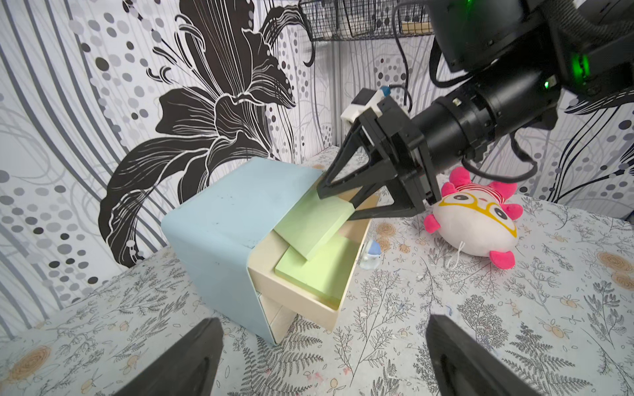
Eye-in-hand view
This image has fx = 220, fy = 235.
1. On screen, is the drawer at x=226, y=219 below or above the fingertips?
Above
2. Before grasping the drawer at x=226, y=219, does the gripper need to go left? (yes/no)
Yes
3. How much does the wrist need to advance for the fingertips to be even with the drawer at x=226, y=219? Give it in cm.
About 14.4 cm
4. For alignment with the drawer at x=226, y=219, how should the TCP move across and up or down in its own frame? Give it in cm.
Left by 10.3 cm, down by 3.9 cm
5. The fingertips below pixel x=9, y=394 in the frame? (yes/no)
No
